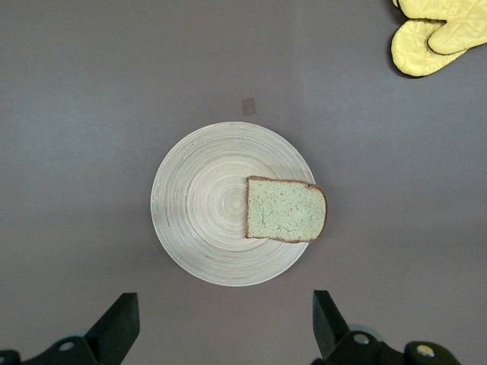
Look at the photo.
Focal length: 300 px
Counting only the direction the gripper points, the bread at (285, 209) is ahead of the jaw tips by 35.8 centimetres.
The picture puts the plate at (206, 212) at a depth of 56.4 centimetres.
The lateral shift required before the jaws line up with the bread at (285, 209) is 8.0 centimetres right.
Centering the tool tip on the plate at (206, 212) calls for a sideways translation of 6.5 centimetres left.
